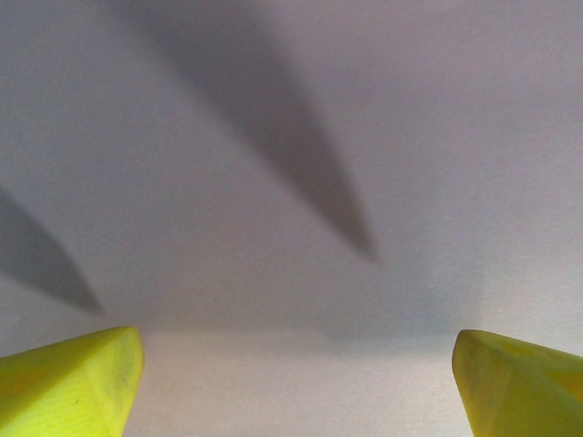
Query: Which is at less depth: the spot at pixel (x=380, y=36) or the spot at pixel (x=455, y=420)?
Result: The spot at pixel (x=380, y=36).
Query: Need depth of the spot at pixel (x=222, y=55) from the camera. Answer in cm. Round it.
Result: 8 centimetres.
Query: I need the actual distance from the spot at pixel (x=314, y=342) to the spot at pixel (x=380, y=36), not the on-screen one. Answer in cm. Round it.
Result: 8 centimetres.
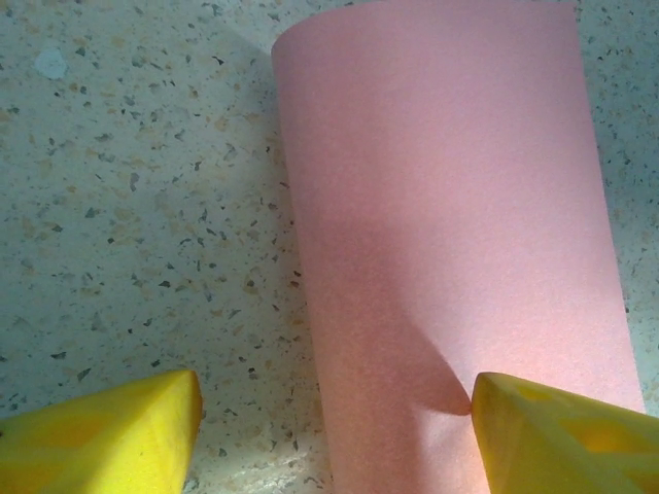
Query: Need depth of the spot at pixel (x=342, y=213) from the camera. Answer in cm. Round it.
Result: 9 centimetres.
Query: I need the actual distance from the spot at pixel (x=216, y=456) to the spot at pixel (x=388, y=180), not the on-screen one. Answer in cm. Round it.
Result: 9 centimetres.
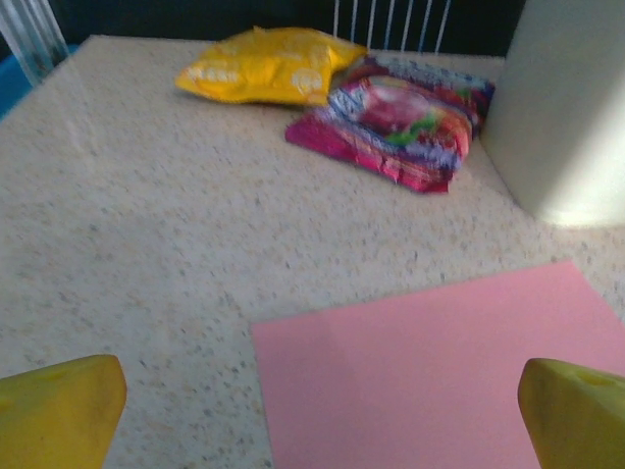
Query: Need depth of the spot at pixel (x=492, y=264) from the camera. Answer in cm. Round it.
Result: 24 centimetres.
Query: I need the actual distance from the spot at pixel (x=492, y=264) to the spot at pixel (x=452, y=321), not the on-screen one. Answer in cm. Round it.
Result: 5 centimetres.
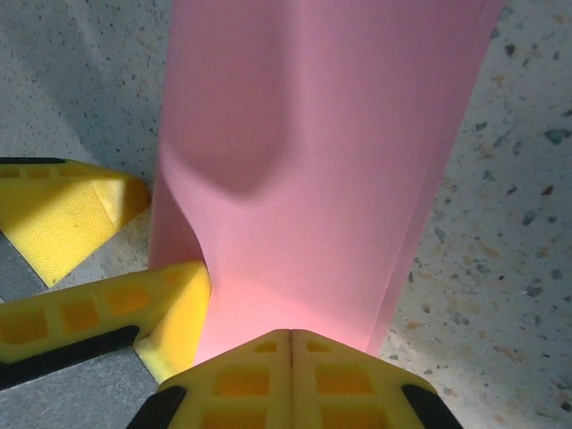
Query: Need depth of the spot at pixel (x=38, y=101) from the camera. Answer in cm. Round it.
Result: 22 centimetres.
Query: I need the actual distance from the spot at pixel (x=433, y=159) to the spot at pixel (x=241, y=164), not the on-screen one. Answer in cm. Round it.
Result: 6 centimetres.
